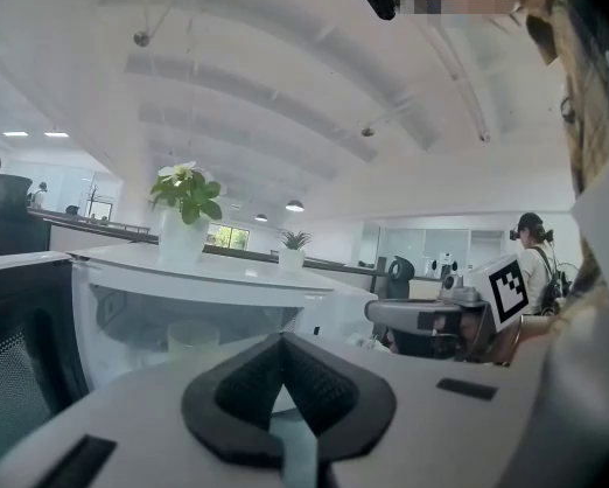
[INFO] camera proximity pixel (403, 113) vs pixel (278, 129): pixel (403, 113)
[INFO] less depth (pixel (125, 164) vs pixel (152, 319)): pixel (152, 319)
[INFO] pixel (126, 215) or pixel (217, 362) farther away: pixel (126, 215)
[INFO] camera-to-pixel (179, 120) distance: 8.8 ft
